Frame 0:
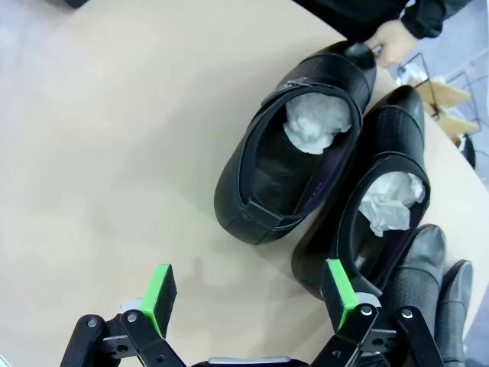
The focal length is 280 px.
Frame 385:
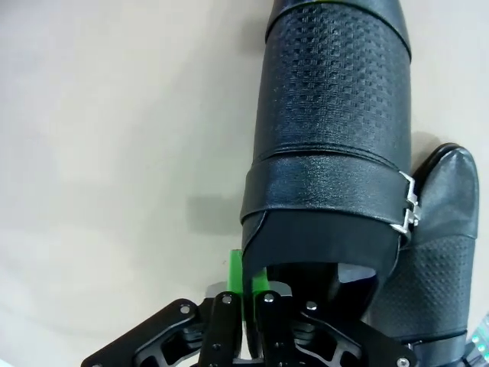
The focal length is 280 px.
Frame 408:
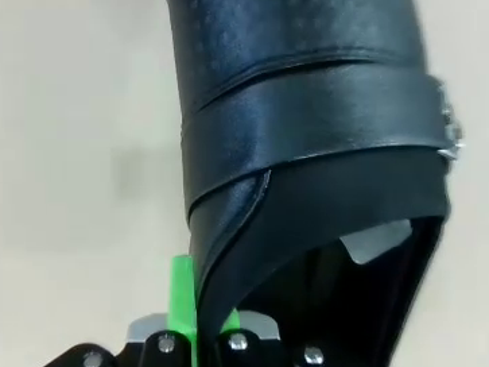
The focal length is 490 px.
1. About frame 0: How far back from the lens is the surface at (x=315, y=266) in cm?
21.0 cm.
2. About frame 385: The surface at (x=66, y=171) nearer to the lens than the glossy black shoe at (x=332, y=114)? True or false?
false
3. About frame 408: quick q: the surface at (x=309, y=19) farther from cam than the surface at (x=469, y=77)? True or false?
false
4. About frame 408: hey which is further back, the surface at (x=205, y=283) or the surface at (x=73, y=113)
Farther: the surface at (x=73, y=113)
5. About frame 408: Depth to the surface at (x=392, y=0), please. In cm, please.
Depth: 11.3 cm.
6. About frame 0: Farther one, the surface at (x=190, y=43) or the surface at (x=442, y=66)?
It's the surface at (x=442, y=66).
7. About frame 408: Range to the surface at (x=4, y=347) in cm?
Roughly 31.1 cm from the viewpoint.
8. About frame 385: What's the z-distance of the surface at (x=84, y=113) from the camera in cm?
The depth is 16.8 cm.
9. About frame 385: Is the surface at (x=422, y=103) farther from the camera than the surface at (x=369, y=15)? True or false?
true
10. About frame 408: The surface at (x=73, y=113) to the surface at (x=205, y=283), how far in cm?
Roughly 19.2 cm.
